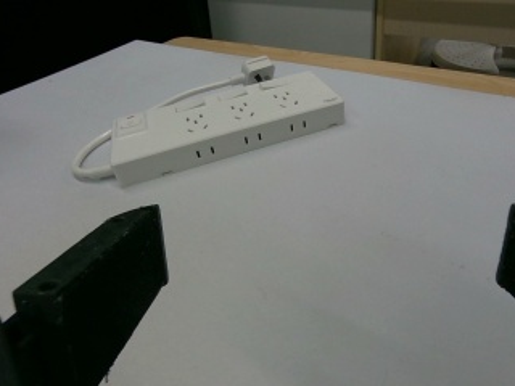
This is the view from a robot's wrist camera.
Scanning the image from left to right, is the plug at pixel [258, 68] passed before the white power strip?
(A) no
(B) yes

(A) no

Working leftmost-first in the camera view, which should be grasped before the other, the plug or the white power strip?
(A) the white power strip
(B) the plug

(A) the white power strip

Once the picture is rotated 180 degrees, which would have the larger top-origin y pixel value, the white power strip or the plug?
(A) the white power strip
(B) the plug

(B) the plug

